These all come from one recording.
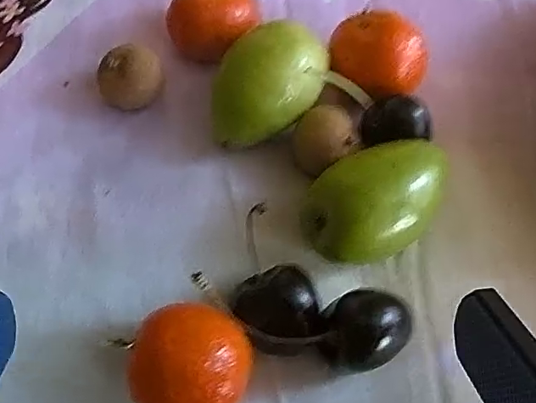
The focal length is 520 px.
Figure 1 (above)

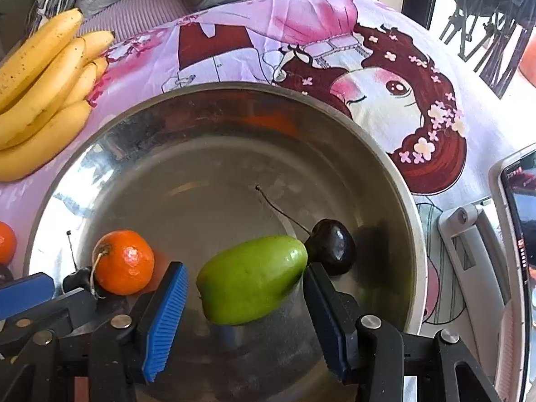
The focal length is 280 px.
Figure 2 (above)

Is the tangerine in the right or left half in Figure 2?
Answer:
left
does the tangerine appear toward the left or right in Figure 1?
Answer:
right
